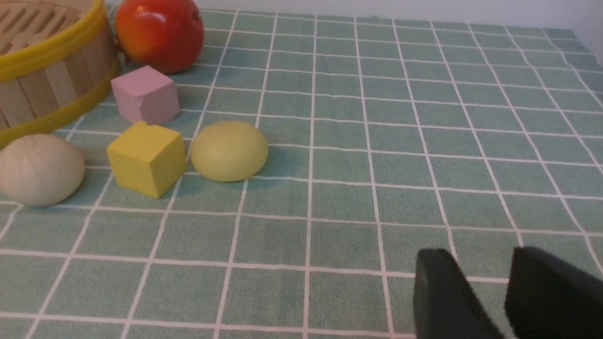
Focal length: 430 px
the spot at (569, 150) or the spot at (566, 258) nearer to camera
Reply in plain English.
Weighing the spot at (569, 150) against the spot at (566, 258) for camera distance, the nearer is the spot at (566, 258).
the spot at (403, 149) or the spot at (297, 40) nearer to camera
Reply in plain English.
Weighing the spot at (403, 149) against the spot at (297, 40) for camera distance, the nearer is the spot at (403, 149).
the spot at (88, 231) or the spot at (118, 101) nearer to camera
Reply in plain English.
Weighing the spot at (88, 231) against the spot at (118, 101) for camera distance, the nearer is the spot at (88, 231).
I'm checking: the spot at (127, 142) further than 60 cm from the camera? (Y/N)
N.
How far would I have to move to get from the spot at (88, 231) to the spot at (127, 142) in a straight line (cm)? Reply in plain English.
The distance from the spot at (88, 231) to the spot at (127, 142) is 6.3 cm.
I want to know how far the spot at (403, 149) is from the spot at (569, 150). (in cm) Reply in plain English.
The estimated distance from the spot at (569, 150) to the spot at (403, 149) is 14.8 cm.
